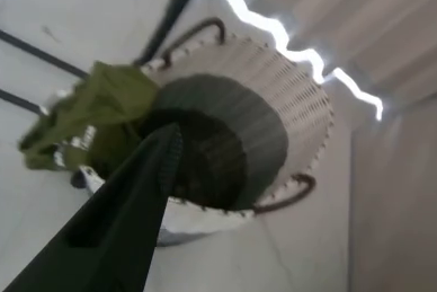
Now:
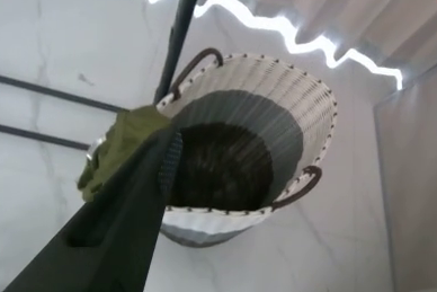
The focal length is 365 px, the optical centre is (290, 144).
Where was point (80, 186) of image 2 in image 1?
[23, 147]
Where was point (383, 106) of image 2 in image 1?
[361, 133]
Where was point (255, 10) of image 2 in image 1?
[251, 5]
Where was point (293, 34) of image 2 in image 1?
[285, 39]
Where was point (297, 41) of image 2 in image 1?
[289, 47]
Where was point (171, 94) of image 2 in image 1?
[161, 60]
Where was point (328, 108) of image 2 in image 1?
[323, 117]
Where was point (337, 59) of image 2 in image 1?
[324, 75]
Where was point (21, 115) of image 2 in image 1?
out of view
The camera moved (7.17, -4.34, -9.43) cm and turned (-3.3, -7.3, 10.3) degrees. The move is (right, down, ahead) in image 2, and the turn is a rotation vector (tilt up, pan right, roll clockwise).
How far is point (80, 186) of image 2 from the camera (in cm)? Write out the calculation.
Same point in image 1: (23, 147)
Lens distortion: too large to triangulate
Estimated depth ≈ 70.5 cm
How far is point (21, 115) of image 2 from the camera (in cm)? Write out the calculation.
Same point in image 1: out of view, so can't triangulate
Estimated depth ≈ 99.1 cm
